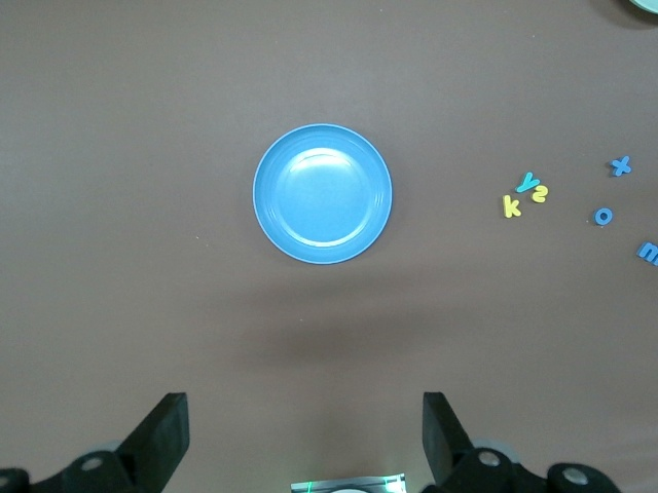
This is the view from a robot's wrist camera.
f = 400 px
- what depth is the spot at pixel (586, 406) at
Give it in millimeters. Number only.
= 639
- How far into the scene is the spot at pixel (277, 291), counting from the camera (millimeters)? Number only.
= 610
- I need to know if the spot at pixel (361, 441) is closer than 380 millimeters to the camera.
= No
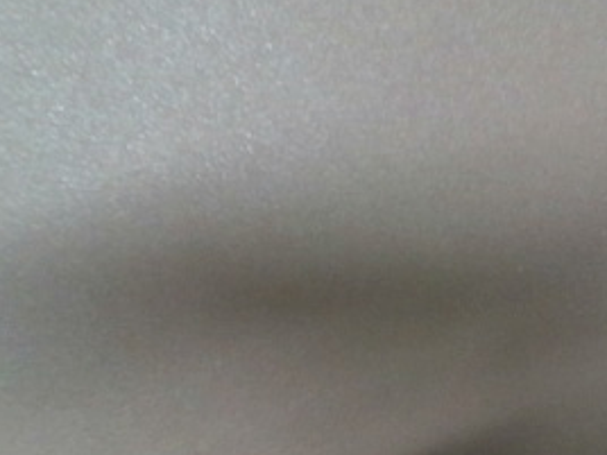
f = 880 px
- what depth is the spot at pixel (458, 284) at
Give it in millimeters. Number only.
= 153
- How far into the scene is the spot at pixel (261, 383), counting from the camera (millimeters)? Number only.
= 152
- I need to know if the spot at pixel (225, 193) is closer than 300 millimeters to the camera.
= Yes
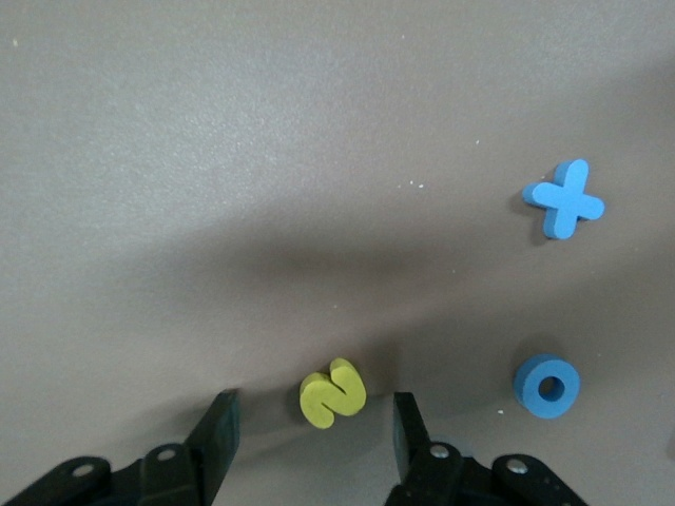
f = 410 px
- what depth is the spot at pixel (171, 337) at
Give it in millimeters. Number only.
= 146
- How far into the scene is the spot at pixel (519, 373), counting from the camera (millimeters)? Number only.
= 164
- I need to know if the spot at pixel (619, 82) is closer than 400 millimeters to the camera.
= Yes
